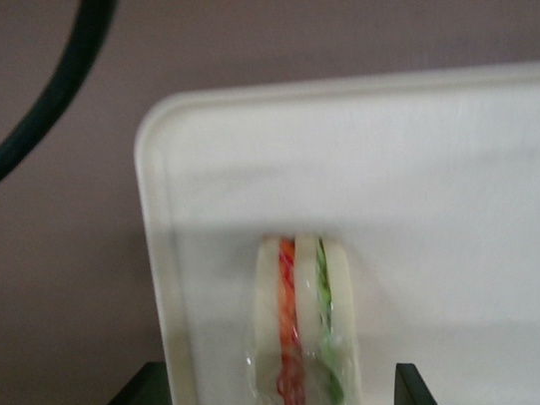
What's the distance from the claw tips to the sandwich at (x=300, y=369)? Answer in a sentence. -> The sandwich at (x=300, y=369) lies roughly 0.7cm from the fingertips.
